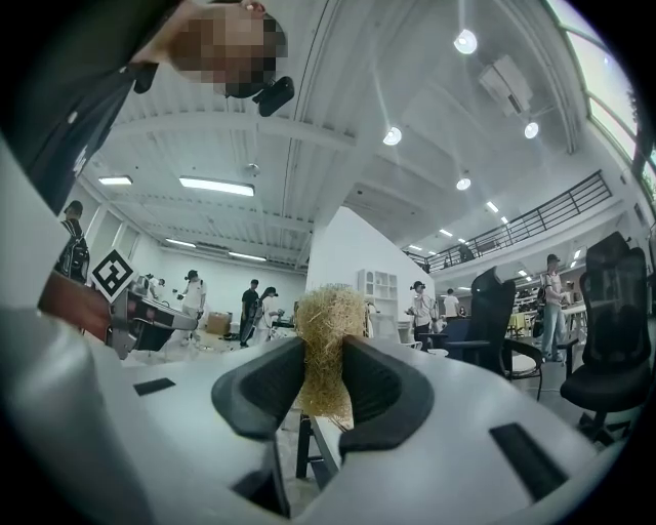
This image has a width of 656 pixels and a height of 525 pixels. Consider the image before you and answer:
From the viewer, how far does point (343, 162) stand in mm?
1549

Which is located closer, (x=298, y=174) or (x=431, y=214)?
(x=298, y=174)

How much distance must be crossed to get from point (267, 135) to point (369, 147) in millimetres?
1140

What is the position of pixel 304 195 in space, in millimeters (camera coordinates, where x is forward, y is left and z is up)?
(2382, 343, 1001)

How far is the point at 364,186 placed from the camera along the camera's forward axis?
19.877ft

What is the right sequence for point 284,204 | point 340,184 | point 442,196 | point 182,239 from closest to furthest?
1. point 340,184
2. point 284,204
3. point 182,239
4. point 442,196

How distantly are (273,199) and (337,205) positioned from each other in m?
1.17

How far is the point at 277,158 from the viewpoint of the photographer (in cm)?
172.8

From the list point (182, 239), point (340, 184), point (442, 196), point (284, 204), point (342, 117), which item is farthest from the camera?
point (442, 196)

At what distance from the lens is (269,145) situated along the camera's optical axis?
60.63 inches

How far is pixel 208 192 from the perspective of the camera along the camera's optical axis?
90.80 inches

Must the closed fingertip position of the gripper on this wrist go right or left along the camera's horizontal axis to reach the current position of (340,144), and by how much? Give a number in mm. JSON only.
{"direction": "right", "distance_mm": 153}

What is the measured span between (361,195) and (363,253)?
387.9cm

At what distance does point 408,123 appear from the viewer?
336.5cm

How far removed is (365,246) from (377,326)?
2.41m

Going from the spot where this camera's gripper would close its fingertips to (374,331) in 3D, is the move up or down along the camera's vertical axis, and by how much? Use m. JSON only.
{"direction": "down", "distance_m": 0.874}

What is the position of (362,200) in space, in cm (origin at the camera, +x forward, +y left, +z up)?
(677.6, -166.2, 262.0)

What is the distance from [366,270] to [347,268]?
0.43 m

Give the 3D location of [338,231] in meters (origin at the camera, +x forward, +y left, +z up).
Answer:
(3.669, -0.301, 0.629)

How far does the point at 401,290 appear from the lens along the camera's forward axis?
12.198 ft

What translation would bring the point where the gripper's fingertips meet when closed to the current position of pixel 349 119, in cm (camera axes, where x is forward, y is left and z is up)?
(112.3, -23.4, 142.7)

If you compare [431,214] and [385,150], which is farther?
[431,214]

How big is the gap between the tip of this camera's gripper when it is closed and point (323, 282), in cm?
239.7

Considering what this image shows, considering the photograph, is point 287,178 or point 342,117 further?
point 287,178

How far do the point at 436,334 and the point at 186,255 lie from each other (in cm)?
643.3

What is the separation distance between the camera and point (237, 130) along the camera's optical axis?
1320mm

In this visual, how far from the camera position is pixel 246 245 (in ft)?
14.08
